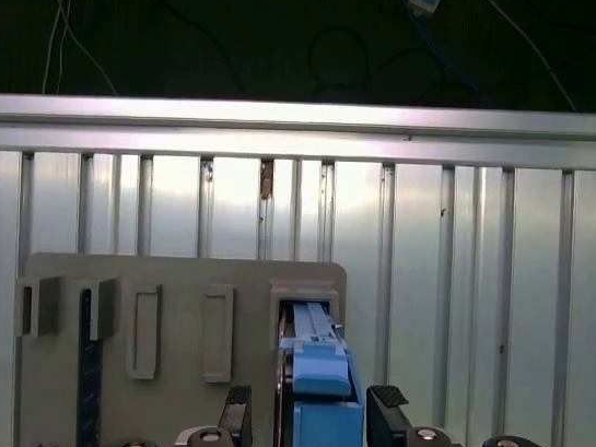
So how far is pixel (x=435, y=281) from pixel (x=242, y=212) in millimetres?
Answer:
135
Give me the range from the camera to pixel (x=435, y=281). [millimetres]
Answer:
288
Please report the distance between the lens and pixel (x=141, y=151). [millimetres]
Answer:
285
